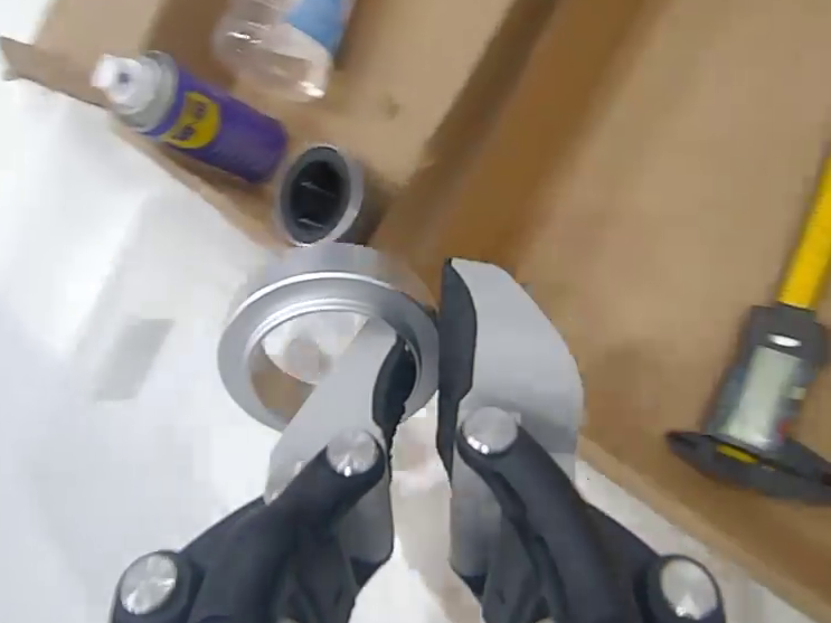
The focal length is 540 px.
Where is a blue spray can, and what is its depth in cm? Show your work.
Pixel: (150, 92)
Endpoints: (168, 148), (206, 82)
Span in pixels = sqrt((206 - 168)^2 + (148 - 82)^2) = 76 px
Physical span ≈ 4.1 cm
Distance from the camera = focal length * physical span / span in pixels = 540 * 4.1 / 76 = 29.1 cm
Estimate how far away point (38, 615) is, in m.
1.466
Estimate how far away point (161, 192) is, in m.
0.404
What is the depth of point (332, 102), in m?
0.338
